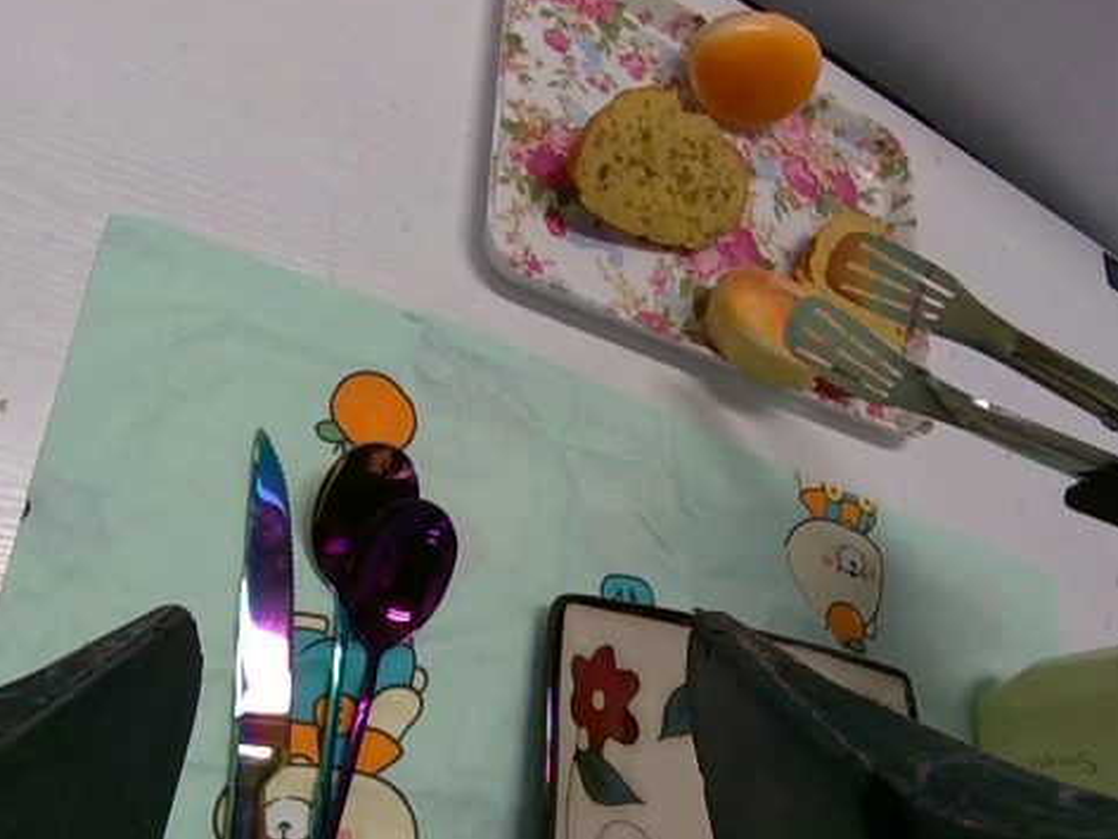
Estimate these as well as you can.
if the fingers only open to 0.04m, is the orange fruit @ column 754, row 65 too wide for them? (Y/N)
Y
hey, quick one: which side does the orange fruit @ column 754, row 65 need to scoot toward to be centred horizontally in the picture?
left
Tell me: right or left, which way does the bun have to move to be centred across the width of the photo?
left
